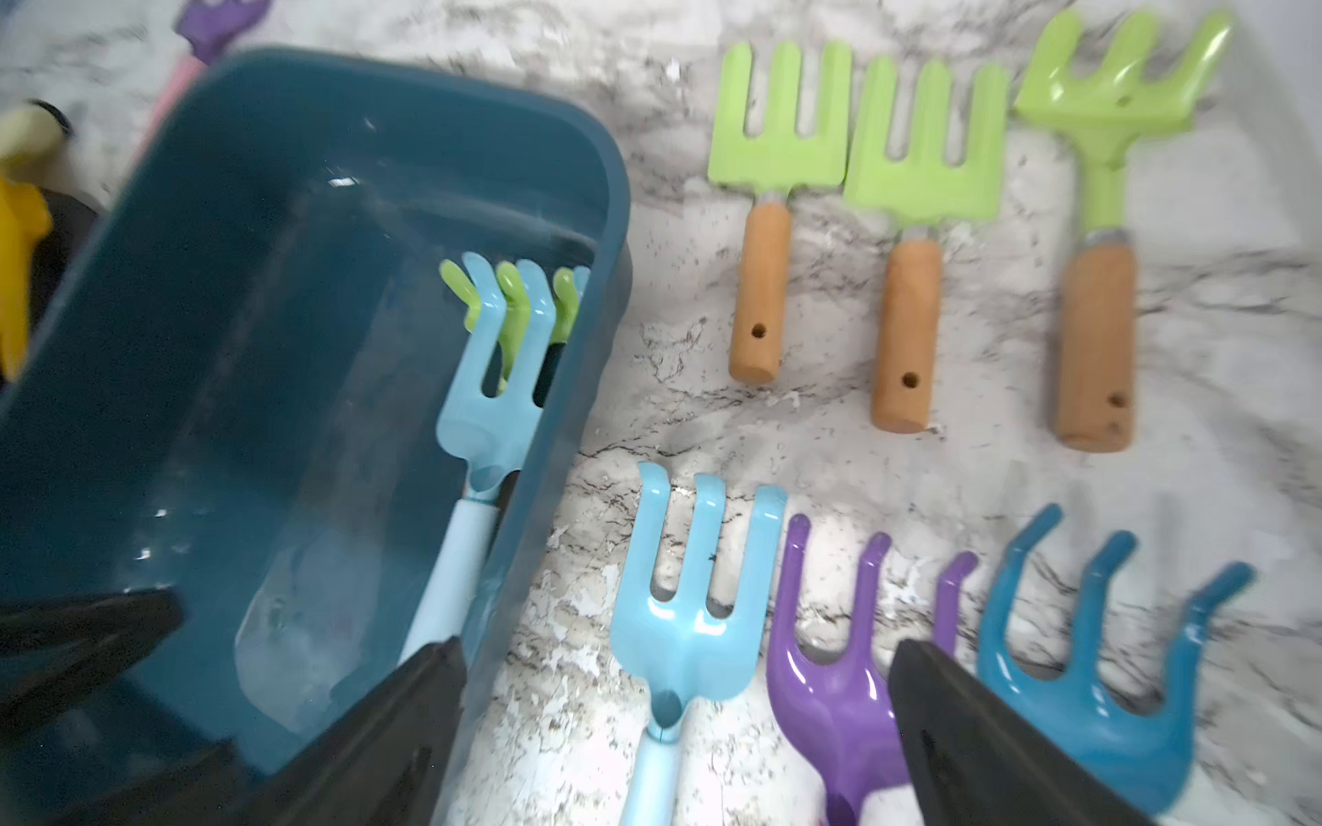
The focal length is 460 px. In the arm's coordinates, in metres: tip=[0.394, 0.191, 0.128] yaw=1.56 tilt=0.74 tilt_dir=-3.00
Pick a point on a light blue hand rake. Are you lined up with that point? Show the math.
Light blue hand rake: at (690, 652)
Where the gripper would land, going straight down: (702, 606)
Gap right in the image ≈ -0.005 m
Gap up in the image ≈ -0.017 m
Image right, in the arm's axes = (cos(yaw), sin(yaw)) = (cos(1.56), sin(1.56)) = (0.011, 1.000)
Image up, in the arm's axes = (-sin(yaw), cos(yaw)) = (-1.000, 0.011)
Move = gap right × image right + gap up × image up = -0.005 × (0.011, 1.000) + (-0.017) × (-1.000, 0.011) = (0.017, -0.005) m
Goal = tip + move = (0.394, 0.191) + (0.017, -0.005) = (0.411, 0.186) m
Length of the move = √(0.017² + (-0.005)²) = 0.018 m
Lined up (within 0.02 m)? 0.018 < 0.02, so yes
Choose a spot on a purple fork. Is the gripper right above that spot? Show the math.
Purple fork: at (833, 712)
Where the gripper would land, going straight down: (702, 606)
Gap right in the image ≈ 0.051 m
Gap up in the image ≈ -0.035 m
Image right, in the arm's axes = (cos(yaw), sin(yaw)) = (cos(1.56), sin(1.56)) = (0.011, 1.000)
Image up, in the arm's axes = (-sin(yaw), cos(yaw)) = (-1.000, 0.011)
Move = gap right × image right + gap up × image up = 0.051 × (0.011, 1.000) + (-0.035) × (-1.000, 0.011) = (0.036, 0.051) m
Goal = tip + move = (0.394, 0.191) + (0.036, 0.051) = (0.430, 0.242) m
Length of the move = √(0.036² + 0.051²) = 0.062 m
Lined up (within 0.02 m)? 0.062 ≥ 0.02, so no
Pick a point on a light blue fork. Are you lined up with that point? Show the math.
Light blue fork: at (484, 428)
Where the gripper would land, going straight down: (702, 606)
Gap right in the image ≈ -0.095 m
Gap up in the image ≈ 0.070 m
Image right, in the arm's axes = (cos(yaw), sin(yaw)) = (cos(1.56), sin(1.56)) = (0.011, 1.000)
Image up, in the arm's axes = (-sin(yaw), cos(yaw)) = (-1.000, 0.011)
Move = gap right × image right + gap up × image up = -0.095 × (0.011, 1.000) + 0.070 × (-1.000, 0.011) = (-0.071, -0.094) m
Goal = tip + move = (0.394, 0.191) + (-0.071, -0.094) = (0.323, 0.097) m
Length of the move = √((-0.071)² + (-0.094)²) = 0.118 m
Lined up (within 0.02 m)? 0.118 ≥ 0.02, so no
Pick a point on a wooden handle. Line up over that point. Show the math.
Wooden handle: at (764, 268)
Where the gripper would land, going straight down: (702, 606)
Gap right in the image ≈ 0.032 m
Gap up in the image ≈ 0.137 m
Image right, in the arm's axes = (cos(yaw), sin(yaw)) = (cos(1.56), sin(1.56)) = (0.011, 1.000)
Image up, in the arm's axes = (-sin(yaw), cos(yaw)) = (-1.000, 0.011)
Move = gap right × image right + gap up × image up = 0.032 × (0.011, 1.000) + 0.137 × (-1.000, 0.011) = (-0.137, 0.034) m
Goal = tip + move = (0.394, 0.191) + (-0.137, 0.034) = (0.257, 0.225) m
Length of the move = √((-0.137)² + 0.034²) = 0.141 m
Lined up already (within 0.02 m)? 0.141 ≥ 0.02, so no
